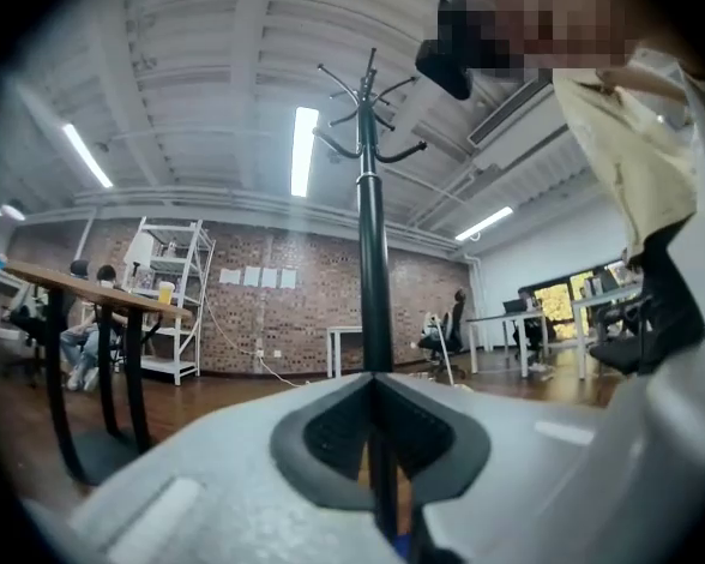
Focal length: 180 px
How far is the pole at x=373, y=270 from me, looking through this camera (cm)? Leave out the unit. 31.8
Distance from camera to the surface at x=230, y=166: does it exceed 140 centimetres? yes
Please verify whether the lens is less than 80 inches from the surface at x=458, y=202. no
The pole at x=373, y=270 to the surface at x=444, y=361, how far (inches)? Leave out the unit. 92.7
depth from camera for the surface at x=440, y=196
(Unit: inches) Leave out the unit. 94.9
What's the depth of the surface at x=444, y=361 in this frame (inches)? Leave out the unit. 81.6
